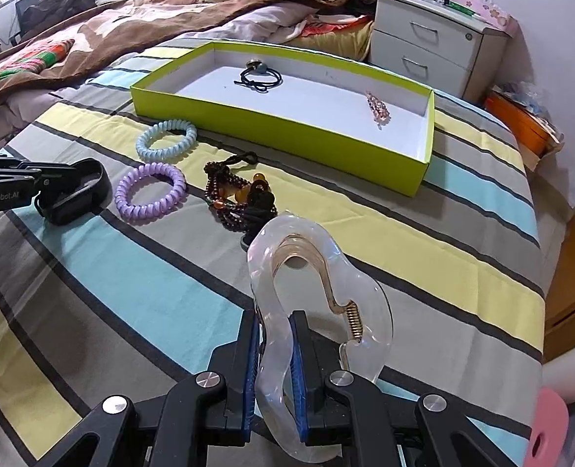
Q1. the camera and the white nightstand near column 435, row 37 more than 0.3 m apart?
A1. Yes

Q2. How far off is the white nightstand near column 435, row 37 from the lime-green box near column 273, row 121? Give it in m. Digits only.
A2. 0.887

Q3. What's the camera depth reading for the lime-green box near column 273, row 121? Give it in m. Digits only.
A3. 0.212

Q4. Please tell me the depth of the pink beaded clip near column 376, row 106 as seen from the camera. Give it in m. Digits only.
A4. 0.282

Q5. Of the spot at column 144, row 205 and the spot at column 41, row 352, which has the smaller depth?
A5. spot at column 41, row 352

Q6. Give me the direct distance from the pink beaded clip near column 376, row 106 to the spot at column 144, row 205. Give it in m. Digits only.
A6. 0.238

